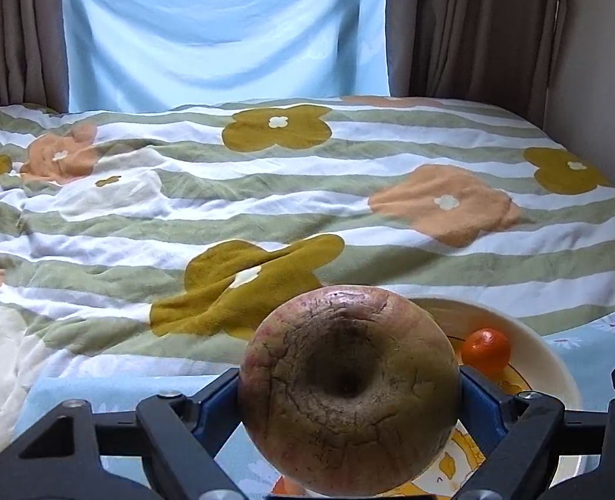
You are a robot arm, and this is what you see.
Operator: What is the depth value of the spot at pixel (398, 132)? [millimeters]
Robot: 1037 mm
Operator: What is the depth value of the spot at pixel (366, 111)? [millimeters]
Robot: 1112 mm
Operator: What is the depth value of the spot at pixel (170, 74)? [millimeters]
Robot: 1386 mm
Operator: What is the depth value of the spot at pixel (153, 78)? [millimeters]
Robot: 1386 mm
